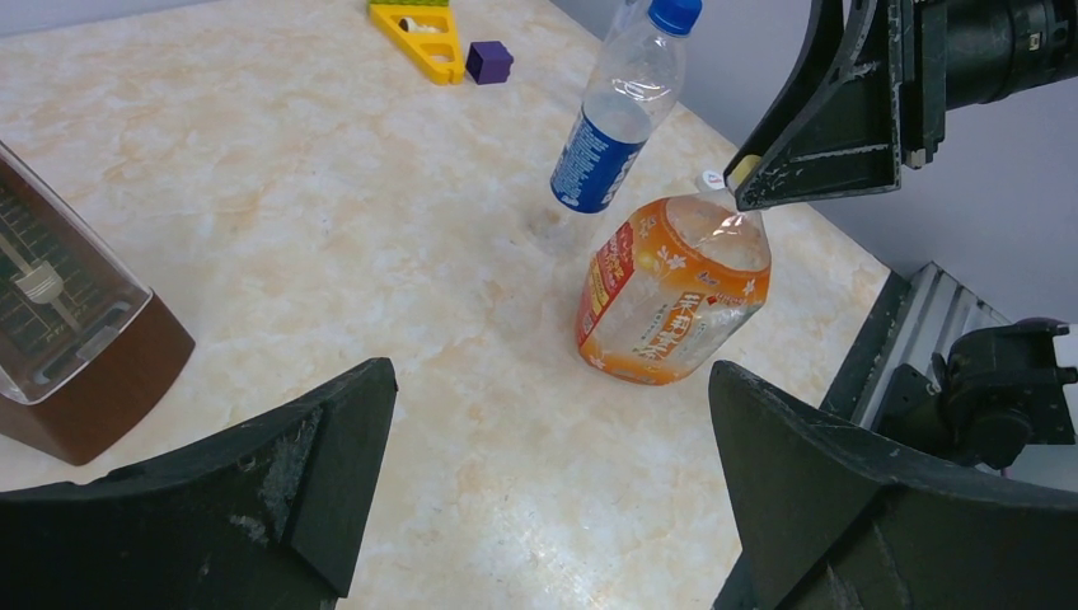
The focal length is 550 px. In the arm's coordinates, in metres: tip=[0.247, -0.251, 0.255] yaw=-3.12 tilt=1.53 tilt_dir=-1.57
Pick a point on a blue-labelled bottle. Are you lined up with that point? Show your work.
Blue-labelled bottle: at (638, 75)
Going straight down, the gripper lands at: (433, 568)
Gap right in the picture ≈ 0.077 m
Gap up in the picture ≈ 0.266 m
Picture right, in the arm's axes = (cos(yaw), sin(yaw)) = (cos(-3.12), sin(-3.12)) = (-1.000, -0.022)
Picture up, in the arm's axes = (-sin(yaw), cos(yaw)) = (0.022, -1.000)
Move = gap right × picture right + gap up × picture up = 0.077 × (-1.000, -0.022) + 0.266 × (0.022, -1.000) = (-0.071, -0.268) m
Target = tip + move = (0.247, -0.251) + (-0.071, -0.268) = (0.176, -0.519) m
Length of the move = √((-0.071)² + (-0.268)²) = 0.277 m
Lined up (within 0.02 m)? 0.277 ≥ 0.02, so no
